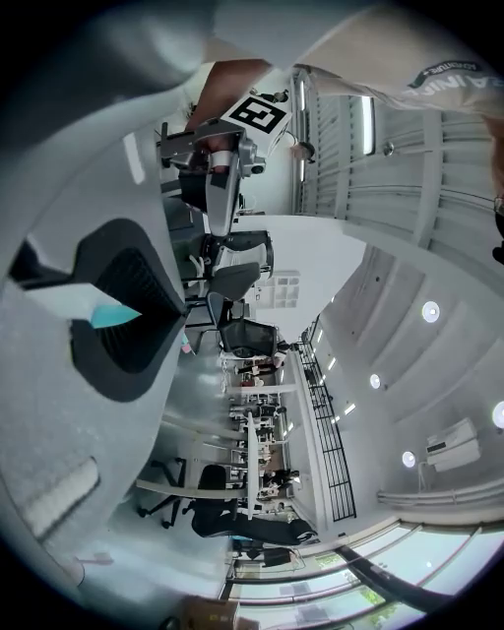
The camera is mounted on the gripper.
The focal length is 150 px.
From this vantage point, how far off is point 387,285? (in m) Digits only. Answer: 4.32
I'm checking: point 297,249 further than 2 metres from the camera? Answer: Yep.
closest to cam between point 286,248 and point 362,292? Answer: point 286,248
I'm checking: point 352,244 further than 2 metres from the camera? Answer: Yep.
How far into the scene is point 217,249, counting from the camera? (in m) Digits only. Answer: 1.96
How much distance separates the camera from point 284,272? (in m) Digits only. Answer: 3.39
